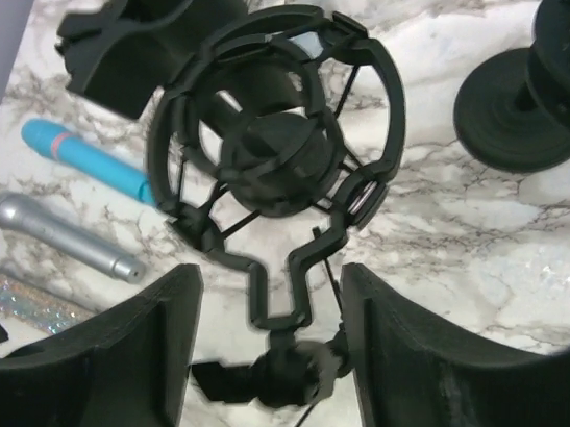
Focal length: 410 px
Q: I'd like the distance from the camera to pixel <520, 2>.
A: ~37.0 centimeters
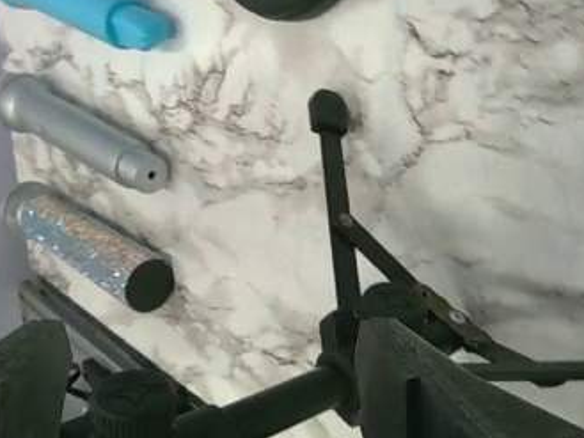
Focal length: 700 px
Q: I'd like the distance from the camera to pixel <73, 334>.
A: ~66.5 centimeters
